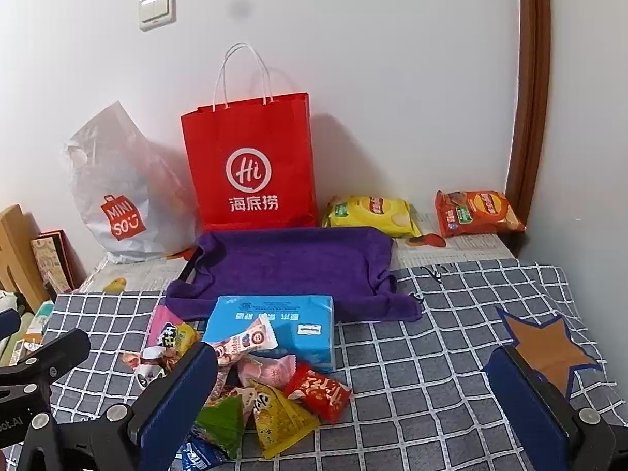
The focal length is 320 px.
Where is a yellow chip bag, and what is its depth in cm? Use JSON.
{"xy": [388, 216], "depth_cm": 63.0}
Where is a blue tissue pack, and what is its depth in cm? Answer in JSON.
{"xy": [302, 321], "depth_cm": 36.2}
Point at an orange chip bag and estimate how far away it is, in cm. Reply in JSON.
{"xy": [463, 213], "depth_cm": 64.2}
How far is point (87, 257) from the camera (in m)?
0.72
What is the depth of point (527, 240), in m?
0.70
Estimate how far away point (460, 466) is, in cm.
25.7
